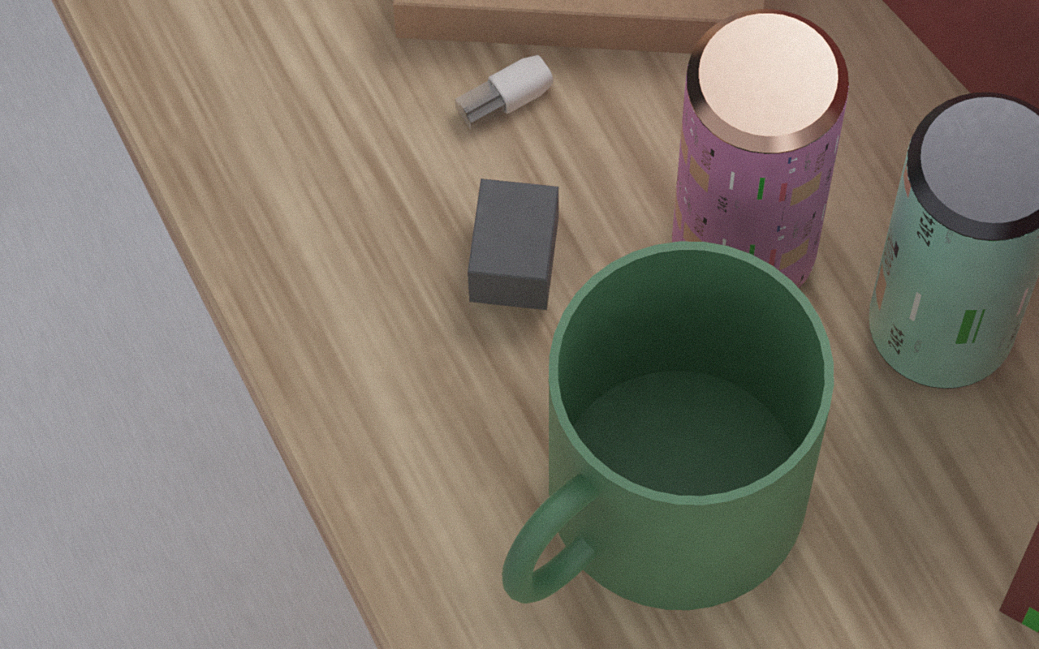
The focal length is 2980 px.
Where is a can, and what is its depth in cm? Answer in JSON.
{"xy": [960, 242], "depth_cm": 95.5}
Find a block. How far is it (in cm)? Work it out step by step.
Position in the image: (513, 244)
Edges: (505, 305), (520, 183)
Size in pixels = sqrt((520 - 505)^2 + (305 - 183)^2) = 123 px
True size ≈ 4.5 cm
Distance = focal length * true size / size in pixels = 2980 * 4.5 / 123 = 109.0 cm
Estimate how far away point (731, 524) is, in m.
0.960
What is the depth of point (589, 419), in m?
1.061
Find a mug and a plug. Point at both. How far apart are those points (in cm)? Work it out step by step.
Mug: at (679, 419), depth ≈ 106.1 cm
Plug: at (505, 92), depth ≈ 110.4 cm
Gap across the image ≈ 13.5 cm
Depth gap = 110.4 - 106.1 = 4.3 cm
Distance = sqrt(gap across the image^2 + depth gap^2) = sqrt(13.5^2 + 4.3^2) = 14.2 cm
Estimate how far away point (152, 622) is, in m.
2.017
